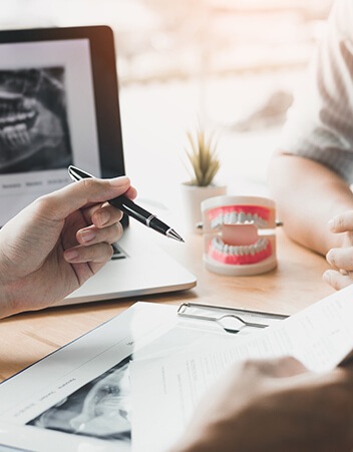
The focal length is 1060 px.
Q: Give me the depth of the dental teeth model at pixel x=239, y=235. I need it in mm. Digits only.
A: 1271
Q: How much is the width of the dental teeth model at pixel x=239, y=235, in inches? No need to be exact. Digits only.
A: 4
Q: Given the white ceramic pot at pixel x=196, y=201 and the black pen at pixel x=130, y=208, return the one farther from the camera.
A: white ceramic pot
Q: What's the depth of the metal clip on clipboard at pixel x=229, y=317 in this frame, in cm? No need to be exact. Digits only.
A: 109
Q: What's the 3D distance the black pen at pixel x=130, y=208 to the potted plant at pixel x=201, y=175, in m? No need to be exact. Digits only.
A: 0.35
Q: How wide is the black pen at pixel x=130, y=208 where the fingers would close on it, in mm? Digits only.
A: 13
